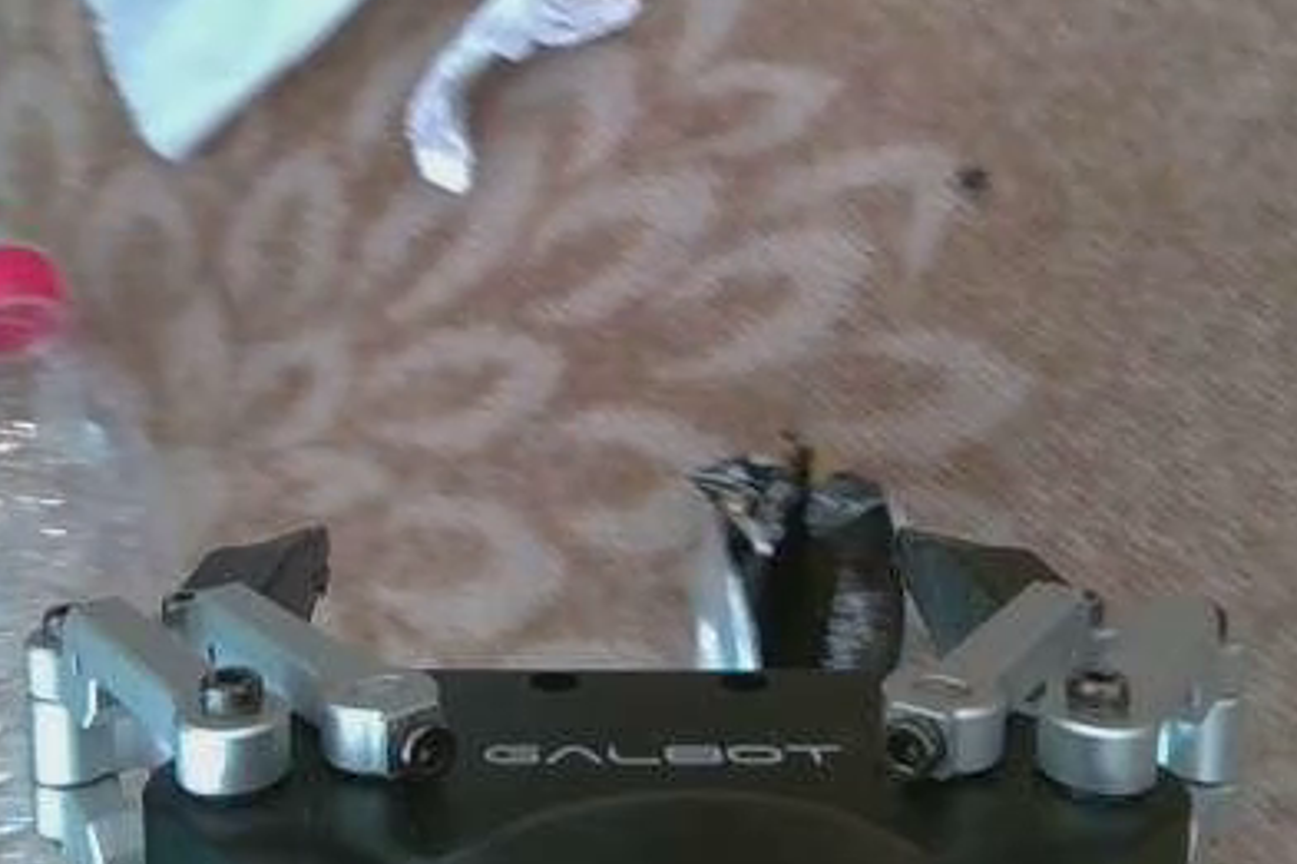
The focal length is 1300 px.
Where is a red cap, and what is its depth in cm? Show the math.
Position in the image: (1, 302)
Endpoints: (1, 246), (1, 355)
Apparent span = 355 - 246 = 109 px
Physical span ~ 3.0 cm
Depth = focal length * physical span / apparent span = 1300 * 3.0 / 109 = 35.8 cm
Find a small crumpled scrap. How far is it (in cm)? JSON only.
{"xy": [521, 14], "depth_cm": 37.5}
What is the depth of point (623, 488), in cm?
33.0
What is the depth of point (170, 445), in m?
0.359
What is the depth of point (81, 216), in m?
0.395
